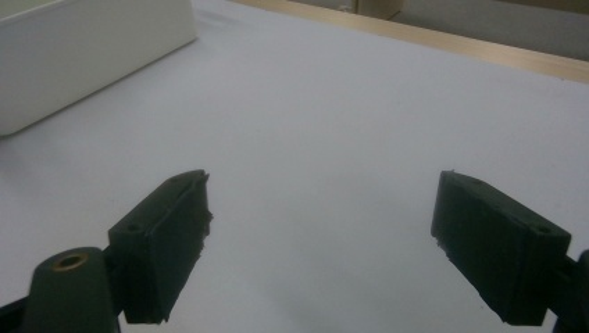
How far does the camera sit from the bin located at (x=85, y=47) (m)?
approximately 0.317 m

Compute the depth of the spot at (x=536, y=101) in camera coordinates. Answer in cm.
approximately 28.7 cm

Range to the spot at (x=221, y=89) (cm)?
approximately 33.7 cm

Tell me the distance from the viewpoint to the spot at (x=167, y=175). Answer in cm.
approximately 25.5 cm

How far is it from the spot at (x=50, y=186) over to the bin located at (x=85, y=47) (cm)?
approximately 15.6 cm

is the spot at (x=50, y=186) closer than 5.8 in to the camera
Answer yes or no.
no

